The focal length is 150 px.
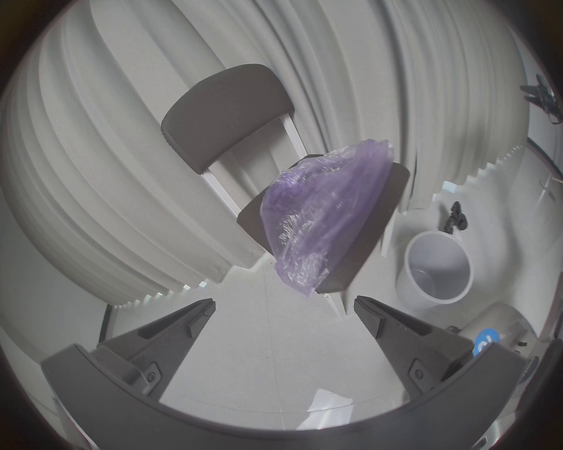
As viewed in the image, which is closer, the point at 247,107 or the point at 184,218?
the point at 247,107

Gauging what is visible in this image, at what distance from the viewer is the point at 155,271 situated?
785 mm

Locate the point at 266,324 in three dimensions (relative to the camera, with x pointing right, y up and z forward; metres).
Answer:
(-0.068, -0.455, 0.626)

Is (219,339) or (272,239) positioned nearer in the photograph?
(272,239)

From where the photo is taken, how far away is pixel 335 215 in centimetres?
23.6

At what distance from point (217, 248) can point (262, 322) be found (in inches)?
17.27

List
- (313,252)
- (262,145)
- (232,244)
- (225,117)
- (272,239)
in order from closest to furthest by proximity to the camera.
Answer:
(313,252)
(272,239)
(225,117)
(262,145)
(232,244)

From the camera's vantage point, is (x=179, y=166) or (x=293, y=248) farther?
(x=179, y=166)

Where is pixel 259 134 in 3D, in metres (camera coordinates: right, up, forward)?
(-0.076, 0.334, 0.503)

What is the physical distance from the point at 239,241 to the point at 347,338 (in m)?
0.635

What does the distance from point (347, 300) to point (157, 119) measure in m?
0.964

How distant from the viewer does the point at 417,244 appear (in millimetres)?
397

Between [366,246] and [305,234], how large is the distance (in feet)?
0.370

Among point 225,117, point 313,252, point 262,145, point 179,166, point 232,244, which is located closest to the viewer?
point 313,252

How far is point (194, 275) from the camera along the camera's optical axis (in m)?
0.862

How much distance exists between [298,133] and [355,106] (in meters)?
0.228

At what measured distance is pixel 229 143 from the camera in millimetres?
381

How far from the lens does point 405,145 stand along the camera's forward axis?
17.22 inches

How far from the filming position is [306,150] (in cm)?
55.4

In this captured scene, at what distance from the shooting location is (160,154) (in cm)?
38.7

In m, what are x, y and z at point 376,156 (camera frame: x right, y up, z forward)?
(0.219, 0.159, 0.296)

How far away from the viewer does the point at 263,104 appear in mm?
379

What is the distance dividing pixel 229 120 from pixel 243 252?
1.969 feet
